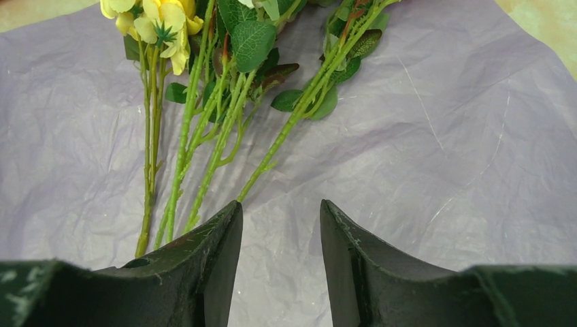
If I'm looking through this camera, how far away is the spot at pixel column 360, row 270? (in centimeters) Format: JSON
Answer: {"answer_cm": 7.3}
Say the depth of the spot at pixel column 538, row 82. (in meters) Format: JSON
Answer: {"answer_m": 0.219}
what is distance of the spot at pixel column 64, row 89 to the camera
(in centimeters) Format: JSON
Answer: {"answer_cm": 28.5}
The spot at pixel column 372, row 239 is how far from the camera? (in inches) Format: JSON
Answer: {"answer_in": 3.8}
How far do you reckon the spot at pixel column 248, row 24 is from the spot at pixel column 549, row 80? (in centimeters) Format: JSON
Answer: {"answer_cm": 22.6}
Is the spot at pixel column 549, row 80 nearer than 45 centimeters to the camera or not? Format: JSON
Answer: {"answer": true}
